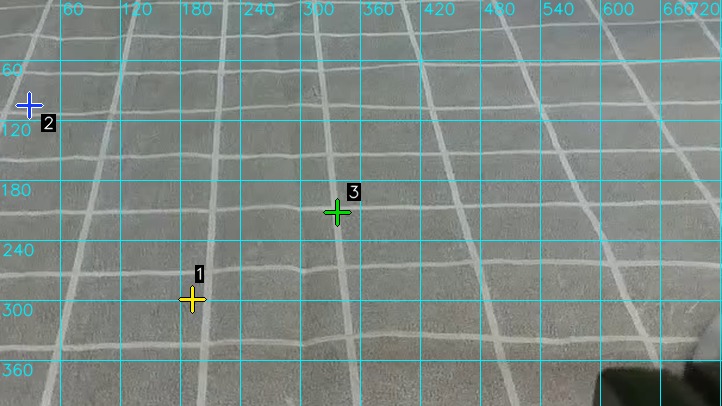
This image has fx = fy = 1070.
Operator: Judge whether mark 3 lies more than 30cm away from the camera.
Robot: Yes.
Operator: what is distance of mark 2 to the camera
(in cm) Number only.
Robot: 46.8
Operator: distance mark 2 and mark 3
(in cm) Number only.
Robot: 16.0
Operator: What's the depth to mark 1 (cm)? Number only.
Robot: 36.3
